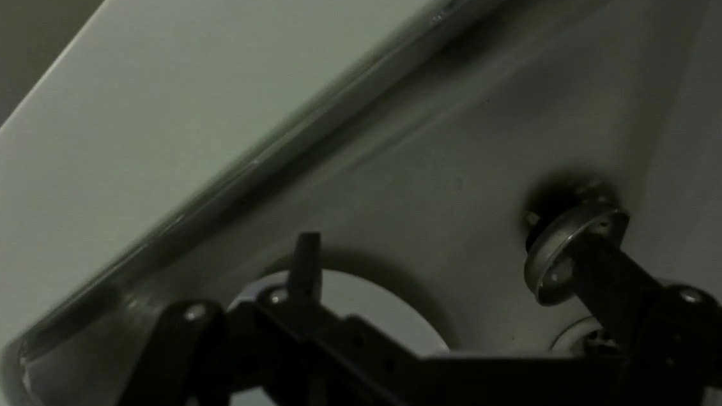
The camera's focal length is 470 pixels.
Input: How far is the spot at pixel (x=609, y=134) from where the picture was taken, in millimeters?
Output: 303
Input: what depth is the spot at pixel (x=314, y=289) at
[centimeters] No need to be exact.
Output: 13
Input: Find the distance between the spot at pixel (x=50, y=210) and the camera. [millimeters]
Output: 268
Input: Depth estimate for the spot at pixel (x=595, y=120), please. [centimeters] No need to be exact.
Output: 30
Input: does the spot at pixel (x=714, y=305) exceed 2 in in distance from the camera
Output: Yes.
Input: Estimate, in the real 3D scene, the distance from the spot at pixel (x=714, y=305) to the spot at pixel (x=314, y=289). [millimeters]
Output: 99
